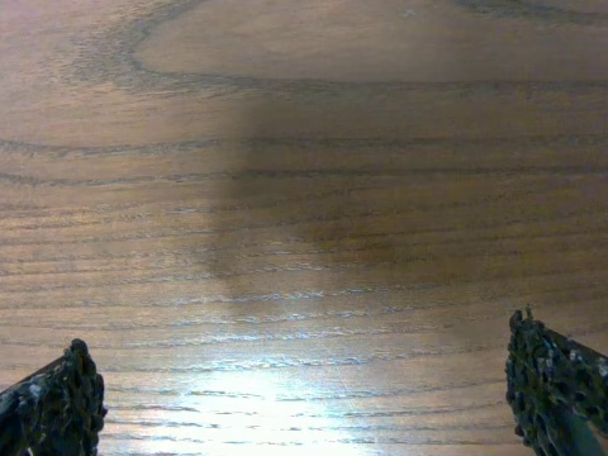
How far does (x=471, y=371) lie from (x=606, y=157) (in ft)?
0.28

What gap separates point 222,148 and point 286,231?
39 millimetres

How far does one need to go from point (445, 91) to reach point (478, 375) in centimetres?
9.7

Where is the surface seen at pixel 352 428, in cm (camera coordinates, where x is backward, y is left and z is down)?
(-14.2, -1.7, 6.9)

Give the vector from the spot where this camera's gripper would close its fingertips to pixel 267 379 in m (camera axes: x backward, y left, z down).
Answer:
(-0.051, 0.009, 0.019)

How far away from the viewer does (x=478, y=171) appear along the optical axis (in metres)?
0.14

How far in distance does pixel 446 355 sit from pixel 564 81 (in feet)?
0.33

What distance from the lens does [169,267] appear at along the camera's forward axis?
0.15 metres

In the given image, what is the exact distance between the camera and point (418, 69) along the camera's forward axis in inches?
5.73

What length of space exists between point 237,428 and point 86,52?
154 millimetres

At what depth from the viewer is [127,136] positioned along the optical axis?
154 millimetres

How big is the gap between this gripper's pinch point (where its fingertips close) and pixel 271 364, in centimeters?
5.3

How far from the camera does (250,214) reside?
14.9cm

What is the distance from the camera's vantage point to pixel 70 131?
156 millimetres

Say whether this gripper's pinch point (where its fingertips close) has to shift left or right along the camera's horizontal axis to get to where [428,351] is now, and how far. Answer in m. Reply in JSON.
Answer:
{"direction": "right", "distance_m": 0.046}

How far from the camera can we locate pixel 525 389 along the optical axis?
83 mm

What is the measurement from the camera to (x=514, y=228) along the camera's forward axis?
0.14 meters

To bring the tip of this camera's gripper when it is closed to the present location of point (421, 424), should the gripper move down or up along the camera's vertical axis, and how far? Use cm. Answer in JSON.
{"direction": "down", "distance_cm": 3.2}

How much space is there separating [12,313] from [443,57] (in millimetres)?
188

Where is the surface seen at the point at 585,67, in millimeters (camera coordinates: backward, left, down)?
(-141, -95, -54)

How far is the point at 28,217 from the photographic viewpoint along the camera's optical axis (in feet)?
0.51

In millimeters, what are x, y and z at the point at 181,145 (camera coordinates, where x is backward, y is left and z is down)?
(-152, 46, -31)
